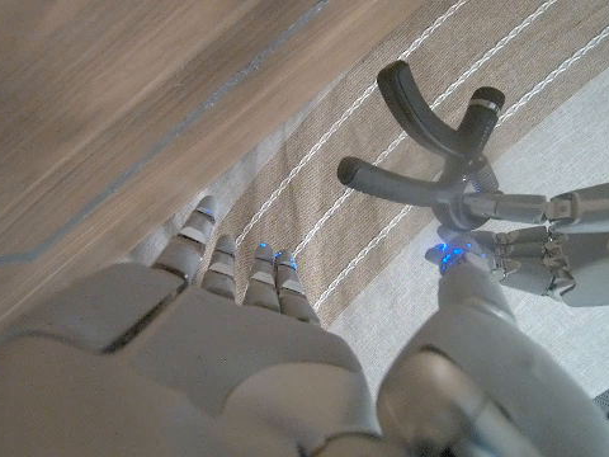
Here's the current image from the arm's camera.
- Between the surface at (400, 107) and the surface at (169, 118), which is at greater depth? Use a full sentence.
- When the surface at (400, 107) and the surface at (169, 118) are compared by camera distance, the farther is the surface at (169, 118).
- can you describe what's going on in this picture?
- grey robot hands reach over a striped beige and brown cloth next to a wooden surface. the fingers on the right are at a dark object with curved prongs, which looks like a hand-grip exerciser.
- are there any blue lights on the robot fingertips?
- yes, there are
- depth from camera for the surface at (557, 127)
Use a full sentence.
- Looking through the camera, the surface at (557, 127) is about 57.1 centimetres away.
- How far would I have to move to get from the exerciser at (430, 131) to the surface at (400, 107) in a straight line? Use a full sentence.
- A straight line from the exerciser at (430, 131) to the surface at (400, 107) would be 2.8 centimetres long.
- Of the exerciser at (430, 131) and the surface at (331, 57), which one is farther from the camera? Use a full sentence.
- Comparing the surface at (331, 57) with the exerciser at (430, 131), the object at greater depth is the surface at (331, 57).
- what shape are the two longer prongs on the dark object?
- they're long and slightly curved with rounded ends, spreading apart in a v.
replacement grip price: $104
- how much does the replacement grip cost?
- $104
